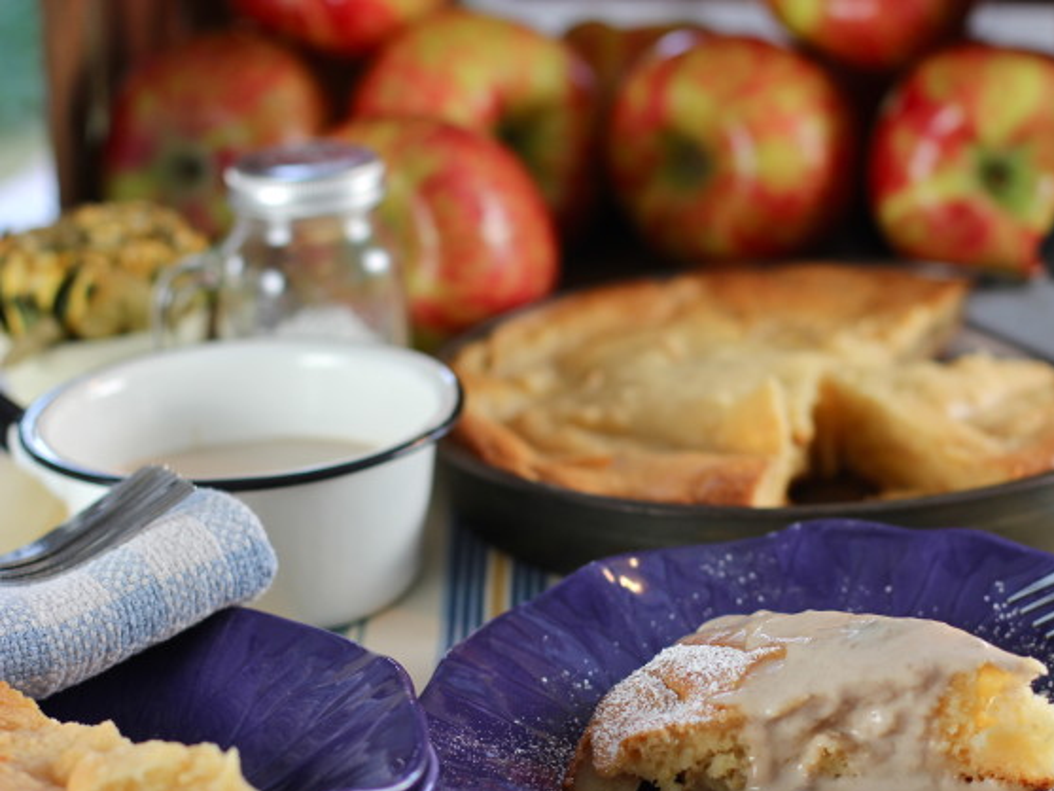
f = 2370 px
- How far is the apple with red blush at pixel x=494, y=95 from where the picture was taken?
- ~32.0 inches
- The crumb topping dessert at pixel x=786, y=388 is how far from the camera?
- ~26.6 inches
